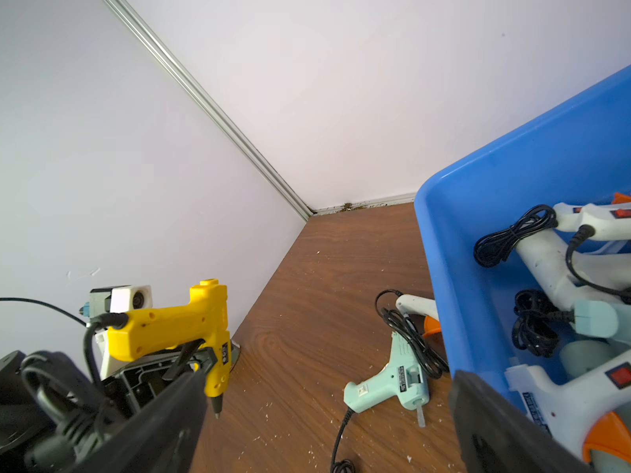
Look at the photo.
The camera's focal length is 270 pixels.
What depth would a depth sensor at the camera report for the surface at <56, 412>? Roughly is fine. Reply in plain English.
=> I'd estimate 14 centimeters.
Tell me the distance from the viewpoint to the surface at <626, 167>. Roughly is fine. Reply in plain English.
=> Depth: 29 centimeters.
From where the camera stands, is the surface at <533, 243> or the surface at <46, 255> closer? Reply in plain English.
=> Pretty sure it's the surface at <533, 243>.
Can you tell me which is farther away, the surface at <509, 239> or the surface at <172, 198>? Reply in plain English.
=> It would be the surface at <172, 198>.
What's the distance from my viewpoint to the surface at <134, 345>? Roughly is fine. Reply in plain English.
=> Estimated at 19 centimeters.
